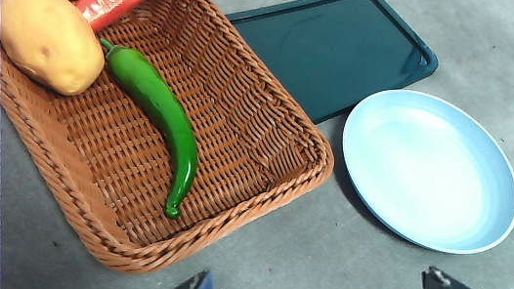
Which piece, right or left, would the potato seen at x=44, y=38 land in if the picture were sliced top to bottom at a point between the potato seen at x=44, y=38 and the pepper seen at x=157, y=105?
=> left
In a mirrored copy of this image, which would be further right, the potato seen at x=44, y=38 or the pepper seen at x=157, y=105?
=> the potato
